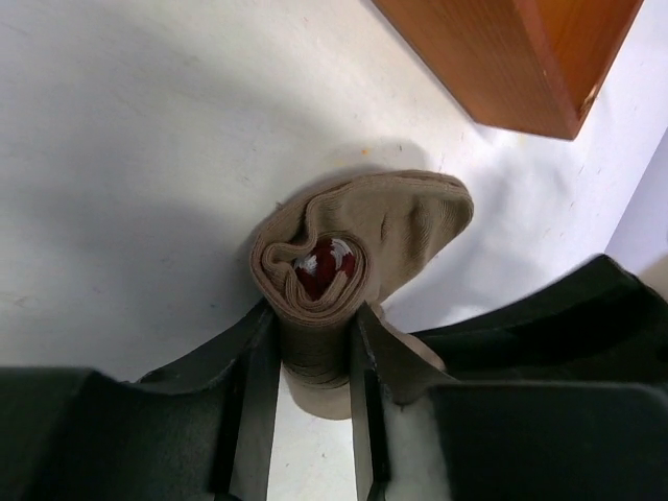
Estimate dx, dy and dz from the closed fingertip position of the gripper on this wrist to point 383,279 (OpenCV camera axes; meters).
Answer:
(0.029, -0.006, 0.036)

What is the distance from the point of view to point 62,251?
0.328ft

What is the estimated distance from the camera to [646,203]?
589mm

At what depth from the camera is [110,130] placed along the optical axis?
0.097 metres

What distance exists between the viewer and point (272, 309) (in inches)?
5.09

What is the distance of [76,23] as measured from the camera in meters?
0.085

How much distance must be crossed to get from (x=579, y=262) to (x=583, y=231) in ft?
0.216

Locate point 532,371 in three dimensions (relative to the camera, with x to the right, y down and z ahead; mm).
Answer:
(81, 47, 163)

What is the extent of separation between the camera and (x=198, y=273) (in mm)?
130

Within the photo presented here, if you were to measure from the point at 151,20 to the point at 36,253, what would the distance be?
61 millimetres

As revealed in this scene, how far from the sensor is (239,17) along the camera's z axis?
107 millimetres

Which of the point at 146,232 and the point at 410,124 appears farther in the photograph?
the point at 410,124

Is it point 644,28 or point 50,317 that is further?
point 644,28

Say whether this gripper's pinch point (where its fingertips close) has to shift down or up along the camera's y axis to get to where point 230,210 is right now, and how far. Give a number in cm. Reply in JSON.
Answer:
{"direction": "up", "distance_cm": 3.1}

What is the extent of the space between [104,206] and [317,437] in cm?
17.0

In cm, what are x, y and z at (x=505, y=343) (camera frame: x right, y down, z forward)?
(7.9, 4.1, 18.5)

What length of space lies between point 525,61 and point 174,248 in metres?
0.125

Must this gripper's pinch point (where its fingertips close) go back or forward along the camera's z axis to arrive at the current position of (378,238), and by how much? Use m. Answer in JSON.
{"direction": "forward", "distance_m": 0.024}

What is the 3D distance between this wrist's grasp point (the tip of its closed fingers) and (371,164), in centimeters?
6.0

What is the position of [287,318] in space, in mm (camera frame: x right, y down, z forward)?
(-13, 19, 119)

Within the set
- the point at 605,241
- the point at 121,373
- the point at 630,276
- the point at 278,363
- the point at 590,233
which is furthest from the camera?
the point at 605,241

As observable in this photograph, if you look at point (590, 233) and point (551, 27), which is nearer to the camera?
point (551, 27)

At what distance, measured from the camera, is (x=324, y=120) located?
141mm

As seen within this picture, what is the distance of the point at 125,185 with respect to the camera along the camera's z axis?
10.4cm

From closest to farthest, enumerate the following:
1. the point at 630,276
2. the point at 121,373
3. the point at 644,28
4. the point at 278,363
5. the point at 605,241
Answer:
the point at 278,363 < the point at 121,373 < the point at 630,276 < the point at 644,28 < the point at 605,241

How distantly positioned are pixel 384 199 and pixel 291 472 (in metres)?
0.154

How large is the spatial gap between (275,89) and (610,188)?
47.2cm
